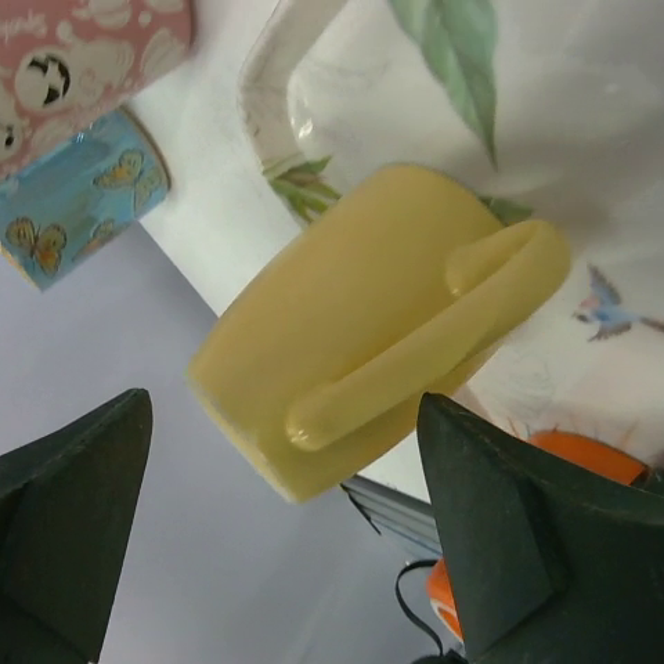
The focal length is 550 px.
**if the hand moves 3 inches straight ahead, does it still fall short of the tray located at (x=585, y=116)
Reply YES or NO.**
NO.

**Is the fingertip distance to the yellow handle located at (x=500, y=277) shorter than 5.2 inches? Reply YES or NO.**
YES.

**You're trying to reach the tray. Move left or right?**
Right.

